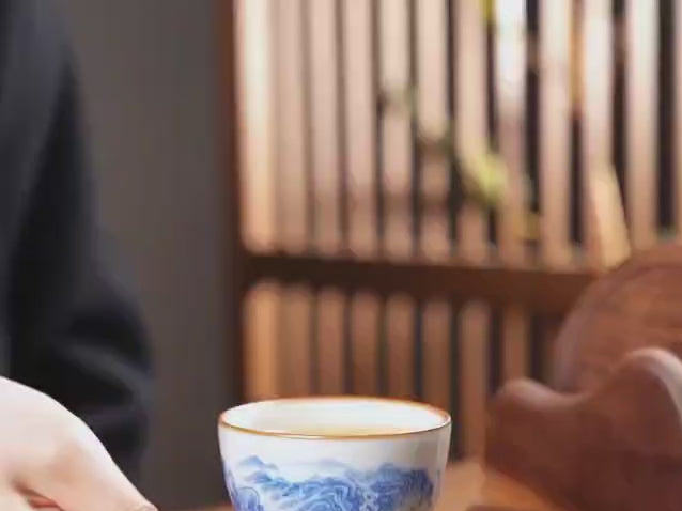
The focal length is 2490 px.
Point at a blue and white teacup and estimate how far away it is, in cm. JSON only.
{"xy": [332, 480], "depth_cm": 76.5}
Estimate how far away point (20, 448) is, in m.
0.783
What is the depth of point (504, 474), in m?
0.981
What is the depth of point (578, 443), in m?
0.943
